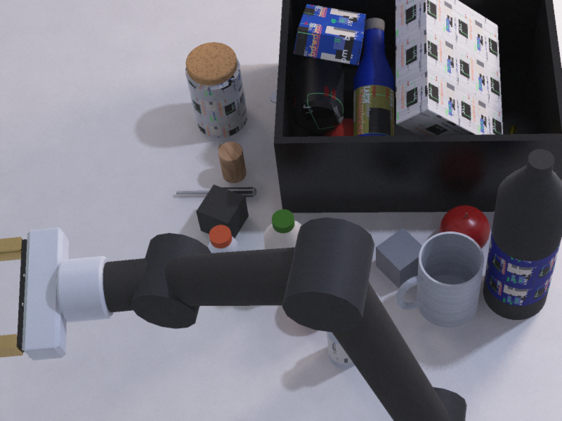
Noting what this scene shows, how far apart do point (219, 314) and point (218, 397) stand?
127mm

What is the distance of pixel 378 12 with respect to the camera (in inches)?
66.83

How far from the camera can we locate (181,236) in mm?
1181

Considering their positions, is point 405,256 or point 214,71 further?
point 214,71

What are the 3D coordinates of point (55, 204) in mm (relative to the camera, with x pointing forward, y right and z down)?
(1690, -346, -9)

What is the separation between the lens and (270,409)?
1472mm

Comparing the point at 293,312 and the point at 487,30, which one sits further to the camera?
the point at 487,30

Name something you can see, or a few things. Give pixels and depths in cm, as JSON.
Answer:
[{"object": "jar", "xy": [216, 90], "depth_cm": 163.9}, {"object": "cylinder", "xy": [232, 162], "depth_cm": 164.3}]

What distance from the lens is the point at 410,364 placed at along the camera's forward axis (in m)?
1.105

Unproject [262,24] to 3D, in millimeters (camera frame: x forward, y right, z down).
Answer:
(1871, -32, -315)

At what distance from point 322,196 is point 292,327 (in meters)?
0.202

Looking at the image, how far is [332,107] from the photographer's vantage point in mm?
1600

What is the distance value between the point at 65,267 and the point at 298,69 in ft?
1.985

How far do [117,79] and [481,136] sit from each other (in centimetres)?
64.8

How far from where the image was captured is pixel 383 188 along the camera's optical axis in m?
1.586

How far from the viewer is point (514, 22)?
1.702m

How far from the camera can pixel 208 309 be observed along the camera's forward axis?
1566 mm

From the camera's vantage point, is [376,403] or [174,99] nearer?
[376,403]
